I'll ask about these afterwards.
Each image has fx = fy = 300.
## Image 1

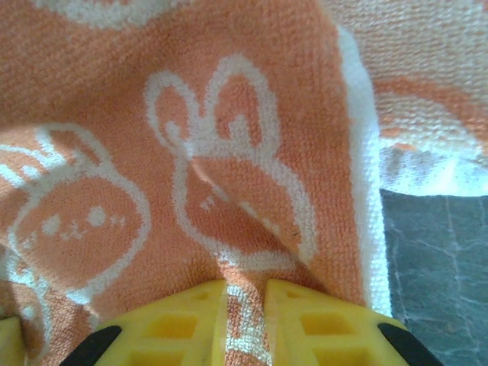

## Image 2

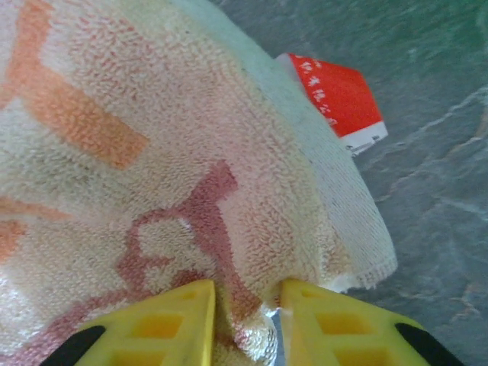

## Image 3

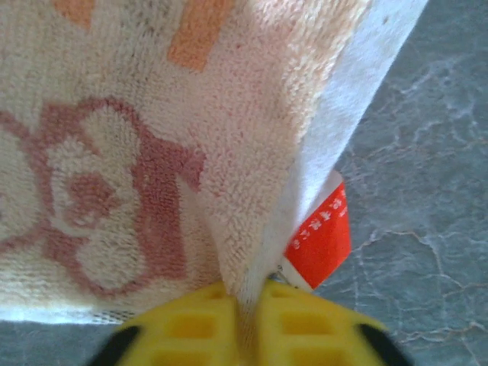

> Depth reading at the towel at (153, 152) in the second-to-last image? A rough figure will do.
9 cm.
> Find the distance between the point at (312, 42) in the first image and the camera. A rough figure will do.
6 cm.
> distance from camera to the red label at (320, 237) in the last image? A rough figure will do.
9 cm.
